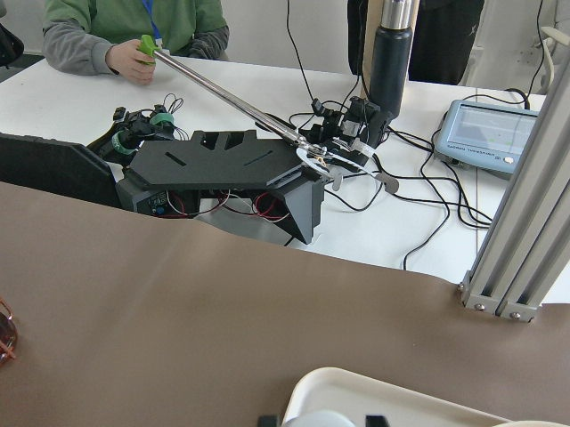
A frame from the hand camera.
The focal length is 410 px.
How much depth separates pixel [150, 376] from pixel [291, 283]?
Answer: roughly 71 millimeters
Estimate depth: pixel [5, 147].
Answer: roughly 618 millimeters
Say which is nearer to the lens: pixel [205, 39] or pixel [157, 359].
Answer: pixel [157, 359]
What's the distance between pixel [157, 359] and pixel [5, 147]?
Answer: roughly 444 millimeters
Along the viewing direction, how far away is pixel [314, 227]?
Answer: roughly 633 millimeters
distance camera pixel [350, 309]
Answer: roughly 425 millimeters
